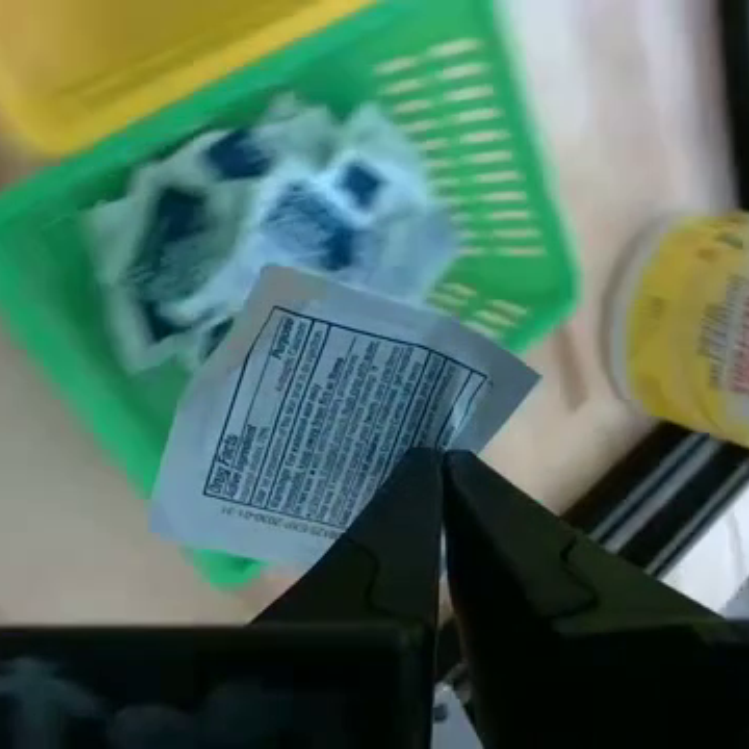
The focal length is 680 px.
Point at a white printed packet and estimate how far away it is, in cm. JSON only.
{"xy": [348, 377], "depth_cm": 11.1}
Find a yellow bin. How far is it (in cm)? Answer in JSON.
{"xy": [82, 63], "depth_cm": 18.3}
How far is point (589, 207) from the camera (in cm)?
30.9
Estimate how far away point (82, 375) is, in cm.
15.0
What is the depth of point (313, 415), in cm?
11.2
